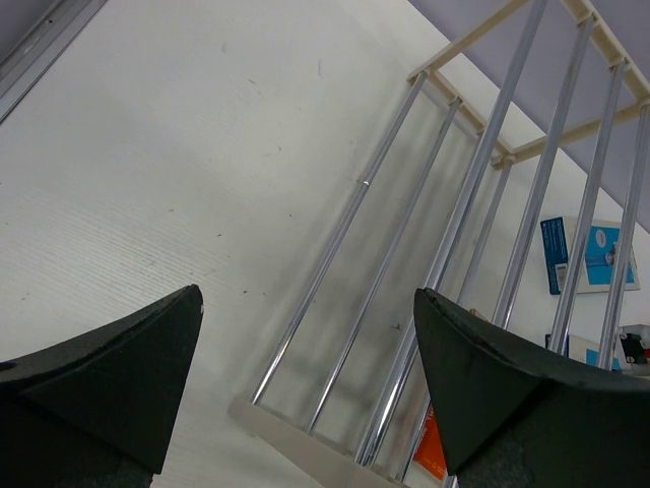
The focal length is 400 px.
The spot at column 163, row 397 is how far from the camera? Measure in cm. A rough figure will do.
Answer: Roughly 11 cm
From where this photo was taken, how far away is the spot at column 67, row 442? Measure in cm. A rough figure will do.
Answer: Roughly 7 cm
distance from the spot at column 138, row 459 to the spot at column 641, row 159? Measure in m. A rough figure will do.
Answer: Roughly 0.48 m
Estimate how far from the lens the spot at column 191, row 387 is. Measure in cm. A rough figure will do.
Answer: Roughly 33 cm
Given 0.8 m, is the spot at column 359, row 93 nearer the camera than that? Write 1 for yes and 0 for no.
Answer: 1
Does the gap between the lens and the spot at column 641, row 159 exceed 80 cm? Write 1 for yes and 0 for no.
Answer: 0
